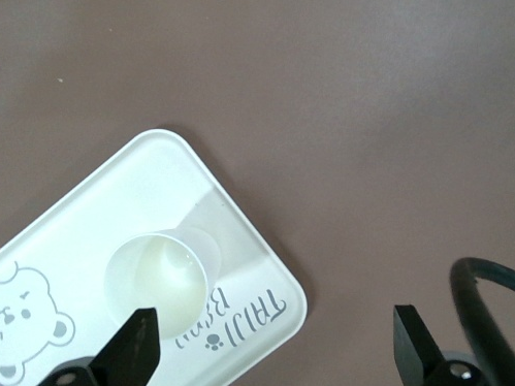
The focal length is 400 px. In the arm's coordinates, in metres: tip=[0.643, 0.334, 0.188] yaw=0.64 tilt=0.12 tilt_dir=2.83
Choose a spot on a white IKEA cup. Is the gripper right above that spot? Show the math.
White IKEA cup: pixel (165, 270)
Going straight down, the gripper lands at: (302, 229)
Gap right in the picture ≈ -0.121 m
Gap up in the picture ≈ -0.036 m
Picture right, in the arm's axes = (cos(yaw), sin(yaw)) = (cos(0.64), sin(0.64)) = (0.802, 0.597)
Picture up, in the arm's axes = (-sin(yaw), cos(yaw)) = (-0.597, 0.802)
Move = gap right × picture right + gap up × picture up = -0.121 × (0.802, 0.597) + (-0.036) × (-0.597, 0.802) = (-0.076, -0.101) m
Goal = tip + move = (0.643, 0.334) + (-0.076, -0.101) = (0.567, 0.233) m
Length of the move = √((-0.076)² + (-0.101)²) = 0.126 m
Lined up (within 0.02 m)? 0.126 ≥ 0.02, so no
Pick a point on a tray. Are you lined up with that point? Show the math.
Tray: pixel (38, 314)
Going straight down, the gripper lands at: (302, 229)
Gap right in the picture ≈ -0.244 m
Gap up in the picture ≈ -0.078 m
Picture right, in the arm's axes = (cos(yaw), sin(yaw)) = (cos(0.64), sin(0.64)) = (0.802, 0.597)
Picture up, in the arm's axes = (-sin(yaw), cos(yaw)) = (-0.597, 0.802)
Move = gap right × picture right + gap up × picture up = -0.244 × (0.802, 0.597) + (-0.078) × (-0.597, 0.802) = (-0.149, -0.208) m
Goal = tip + move = (0.643, 0.334) + (-0.149, -0.208) = (0.494, 0.126) m
Length of the move = √((-0.149)² + (-0.208)²) = 0.256 m
Lined up (within 0.02 m)? 0.256 ≥ 0.02, so no
